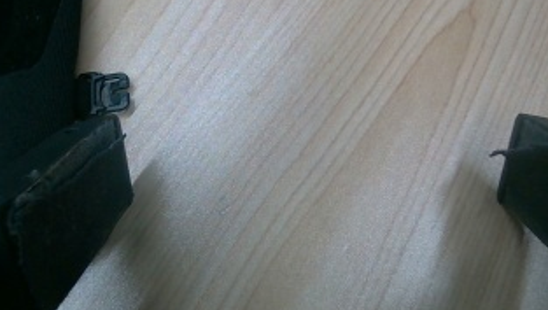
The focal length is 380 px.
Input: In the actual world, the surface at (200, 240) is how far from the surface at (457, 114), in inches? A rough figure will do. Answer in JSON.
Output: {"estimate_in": 3}
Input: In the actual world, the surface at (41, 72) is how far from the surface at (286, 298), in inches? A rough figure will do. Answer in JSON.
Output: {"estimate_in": 4}
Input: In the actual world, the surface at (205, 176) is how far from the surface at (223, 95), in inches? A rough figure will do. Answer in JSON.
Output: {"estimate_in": 1}
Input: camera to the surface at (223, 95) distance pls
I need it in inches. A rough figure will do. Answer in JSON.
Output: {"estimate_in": 4}
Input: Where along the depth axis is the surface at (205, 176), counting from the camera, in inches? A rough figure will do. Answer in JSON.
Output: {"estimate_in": 4}
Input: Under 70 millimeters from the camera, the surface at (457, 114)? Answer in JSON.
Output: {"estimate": false}
